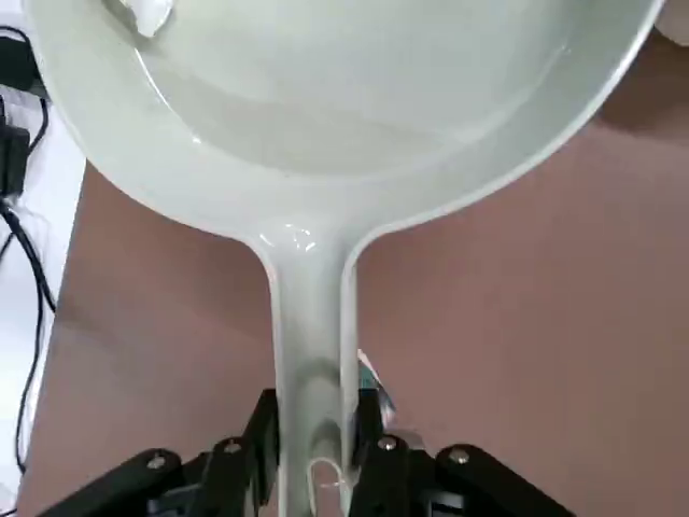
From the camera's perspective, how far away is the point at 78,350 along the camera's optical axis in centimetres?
50.1

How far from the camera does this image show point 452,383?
37.6 cm

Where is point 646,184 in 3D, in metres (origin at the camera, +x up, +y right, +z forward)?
(0.059, 0.234, 0.322)

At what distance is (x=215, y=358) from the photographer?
44.5 centimetres

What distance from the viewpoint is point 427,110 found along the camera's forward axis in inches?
7.33

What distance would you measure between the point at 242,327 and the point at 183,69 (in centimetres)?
29.1

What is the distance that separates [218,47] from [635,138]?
12.31 inches

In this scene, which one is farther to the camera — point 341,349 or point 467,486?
point 341,349

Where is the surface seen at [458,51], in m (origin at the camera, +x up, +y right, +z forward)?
(0.089, 0.048, 0.177)

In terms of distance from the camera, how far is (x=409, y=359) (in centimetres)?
38.6

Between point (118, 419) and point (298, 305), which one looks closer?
point (298, 305)

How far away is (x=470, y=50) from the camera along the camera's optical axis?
0.18 metres

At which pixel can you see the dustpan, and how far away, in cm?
(324, 141), 19.5 cm

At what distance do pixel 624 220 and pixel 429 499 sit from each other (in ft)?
1.04

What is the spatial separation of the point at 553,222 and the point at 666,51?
5.77 inches

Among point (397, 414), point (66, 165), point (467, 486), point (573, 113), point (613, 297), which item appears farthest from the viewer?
point (66, 165)

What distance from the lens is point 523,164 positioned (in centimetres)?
13.8

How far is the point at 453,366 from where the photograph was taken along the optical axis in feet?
1.23
